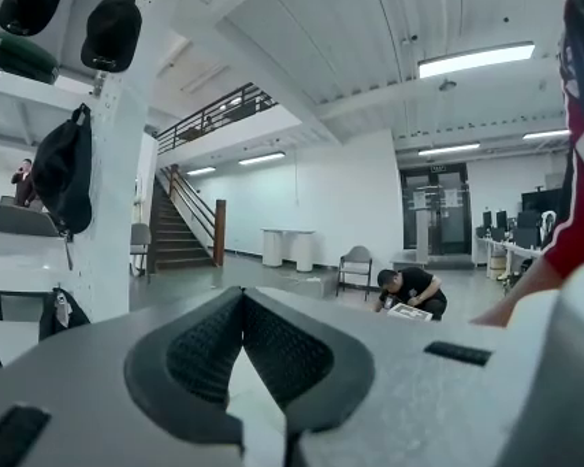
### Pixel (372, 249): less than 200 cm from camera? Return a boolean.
false

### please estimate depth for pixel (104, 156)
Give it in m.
Close to 0.329 m.

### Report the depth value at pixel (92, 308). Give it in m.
Roughly 0.343 m from the viewpoint.

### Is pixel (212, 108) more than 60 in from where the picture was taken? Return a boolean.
true

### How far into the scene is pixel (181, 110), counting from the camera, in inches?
That's 153.1 in.

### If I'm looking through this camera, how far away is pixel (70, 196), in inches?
Approximately 9.5 in.

